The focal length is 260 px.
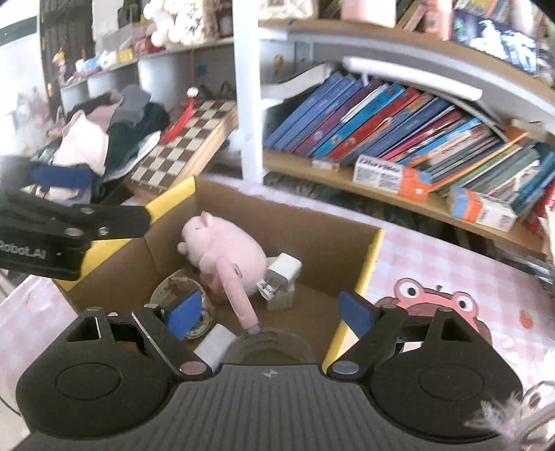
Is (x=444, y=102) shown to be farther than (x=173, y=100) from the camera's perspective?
No

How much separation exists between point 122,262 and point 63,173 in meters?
0.134

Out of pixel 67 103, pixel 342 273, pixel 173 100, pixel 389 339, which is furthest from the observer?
pixel 67 103

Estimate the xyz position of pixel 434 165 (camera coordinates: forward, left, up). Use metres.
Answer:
(0.404, -0.311, 0.123)

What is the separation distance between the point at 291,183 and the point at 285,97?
0.196m

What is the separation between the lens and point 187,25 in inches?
14.13

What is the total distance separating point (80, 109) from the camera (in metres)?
0.479

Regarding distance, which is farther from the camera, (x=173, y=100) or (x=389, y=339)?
(x=173, y=100)

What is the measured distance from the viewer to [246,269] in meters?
0.250

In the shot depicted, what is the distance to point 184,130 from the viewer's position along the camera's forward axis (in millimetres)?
502

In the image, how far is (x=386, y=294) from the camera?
1.003 ft

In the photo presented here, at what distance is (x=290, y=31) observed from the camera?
38.5 cm

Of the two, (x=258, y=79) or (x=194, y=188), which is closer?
(x=194, y=188)

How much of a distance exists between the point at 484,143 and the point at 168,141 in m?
0.628

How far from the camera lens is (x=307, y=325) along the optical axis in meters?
0.278

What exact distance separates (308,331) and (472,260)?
0.319 meters

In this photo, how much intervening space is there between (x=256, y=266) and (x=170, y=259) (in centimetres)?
13.2

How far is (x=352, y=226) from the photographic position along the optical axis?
0.237m

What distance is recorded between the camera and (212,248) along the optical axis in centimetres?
25.9

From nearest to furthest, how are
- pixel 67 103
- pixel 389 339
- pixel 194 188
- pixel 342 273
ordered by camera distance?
pixel 389 339, pixel 342 273, pixel 194 188, pixel 67 103

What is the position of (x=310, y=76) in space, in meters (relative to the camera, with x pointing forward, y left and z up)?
(0.396, -0.072, 0.272)

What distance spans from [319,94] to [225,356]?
1.527 feet

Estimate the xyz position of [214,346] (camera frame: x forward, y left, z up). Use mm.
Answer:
(212, 49, -103)
